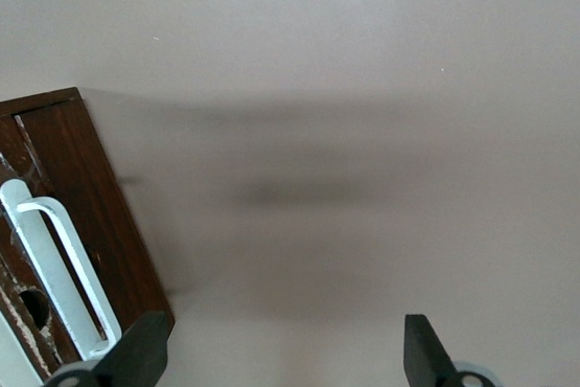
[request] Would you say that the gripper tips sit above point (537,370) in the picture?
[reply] Yes.
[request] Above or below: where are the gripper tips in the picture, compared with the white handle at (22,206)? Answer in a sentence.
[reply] The gripper tips appear below the white handle at (22,206) in the picture.
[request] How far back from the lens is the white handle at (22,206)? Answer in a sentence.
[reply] The distance between the camera and the white handle comes out to 35.0 cm.
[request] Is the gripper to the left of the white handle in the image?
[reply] no
